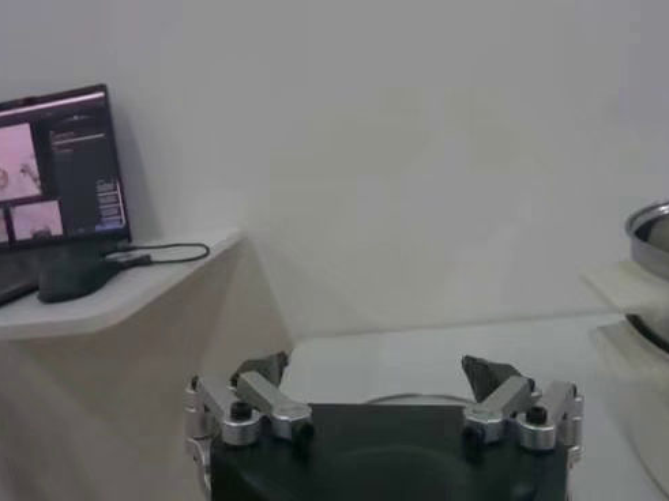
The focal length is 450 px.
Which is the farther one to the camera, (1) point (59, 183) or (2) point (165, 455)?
(2) point (165, 455)

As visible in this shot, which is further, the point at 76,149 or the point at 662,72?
the point at 76,149

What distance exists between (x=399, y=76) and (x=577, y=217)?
327 millimetres

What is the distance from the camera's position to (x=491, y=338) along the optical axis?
0.65 metres

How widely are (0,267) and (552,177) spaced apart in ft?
2.65

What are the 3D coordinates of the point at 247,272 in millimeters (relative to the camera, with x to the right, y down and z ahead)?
(-146, 38, 765)

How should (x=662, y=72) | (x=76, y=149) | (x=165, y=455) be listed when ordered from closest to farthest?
(x=662, y=72)
(x=76, y=149)
(x=165, y=455)

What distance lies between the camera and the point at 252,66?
0.67 meters

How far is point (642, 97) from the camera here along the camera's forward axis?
57.8 cm

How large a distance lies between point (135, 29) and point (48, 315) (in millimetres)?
467

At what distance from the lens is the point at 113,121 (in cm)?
74.0

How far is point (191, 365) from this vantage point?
0.84 metres

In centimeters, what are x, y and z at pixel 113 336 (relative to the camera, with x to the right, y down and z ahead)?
(-41.0, 16.1, 85.4)

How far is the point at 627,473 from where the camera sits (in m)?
0.38

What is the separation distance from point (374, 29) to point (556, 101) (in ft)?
0.90

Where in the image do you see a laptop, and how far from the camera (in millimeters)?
[25,170], 750 millimeters

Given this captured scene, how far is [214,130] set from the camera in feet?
2.33

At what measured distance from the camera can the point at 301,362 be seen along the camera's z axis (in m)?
0.69
